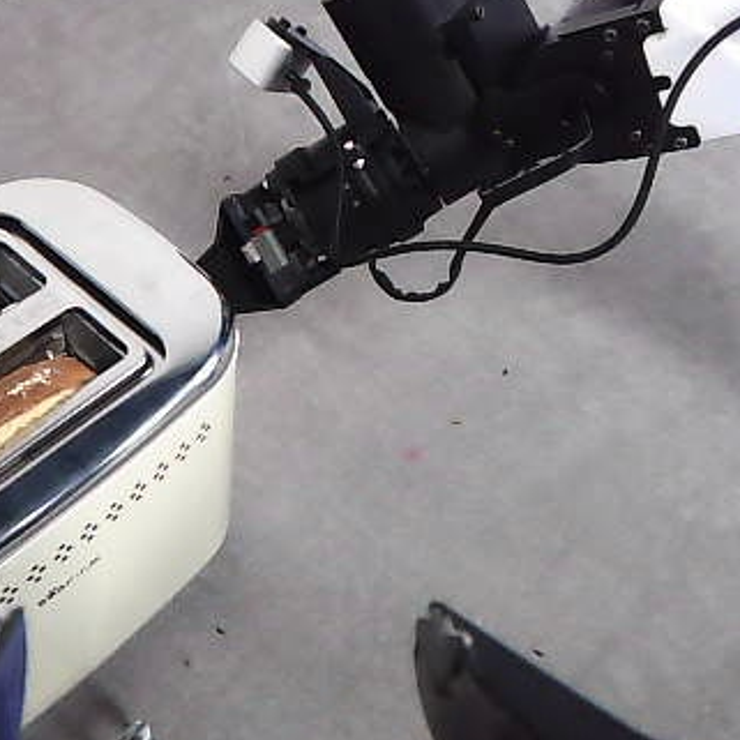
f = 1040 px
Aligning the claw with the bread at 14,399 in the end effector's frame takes 0.08 m left and 0.06 m down.
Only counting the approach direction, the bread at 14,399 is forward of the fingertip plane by 0.28 m.
